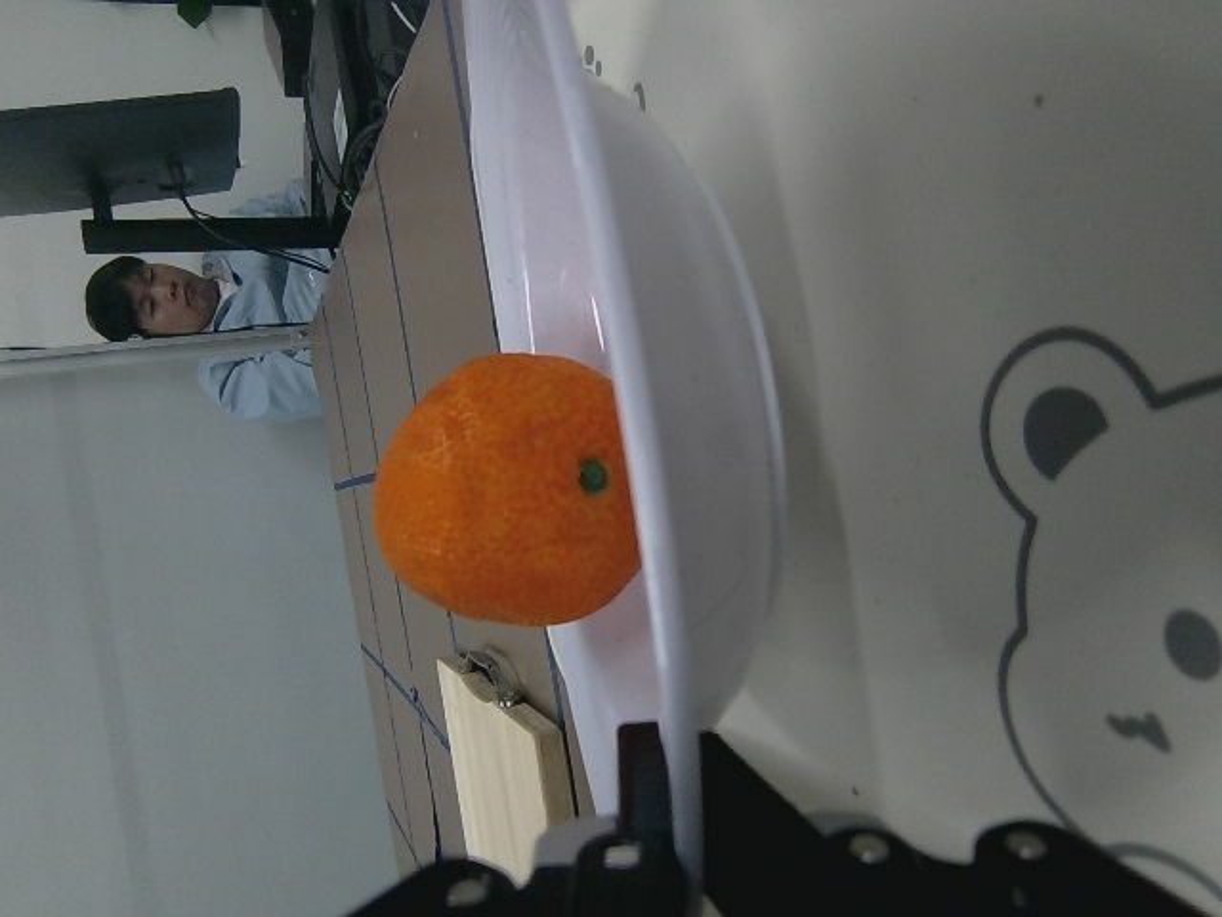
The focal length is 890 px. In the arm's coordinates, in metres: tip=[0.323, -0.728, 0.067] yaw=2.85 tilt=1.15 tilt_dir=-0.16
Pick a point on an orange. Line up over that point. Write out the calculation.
Orange: pixel (503, 497)
Where the gripper would land: (943, 702)
Error right in the picture ≈ -0.010 m
Error up in the picture ≈ 0.054 m
Picture right, in the arm's axes = (cos(yaw), sin(yaw)) = (cos(2.85), sin(2.85)) = (-0.958, 0.287)
Picture up, in the arm's axes = (-sin(yaw), cos(yaw)) = (-0.287, -0.958)
Move = error right · picture right + error up · picture up = -0.010 · (-0.958, 0.287) + 0.054 · (-0.287, -0.958) = (-0.006, -0.055) m
Goal = tip + move = (0.323, -0.728) + (-0.006, -0.055) = (0.317, -0.783) m
Distance to move = √((-0.006)² + (-0.055)²) = 0.055 m
Lined up before the move (within 0.02 m)? 0.055 ≥ 0.02, so no
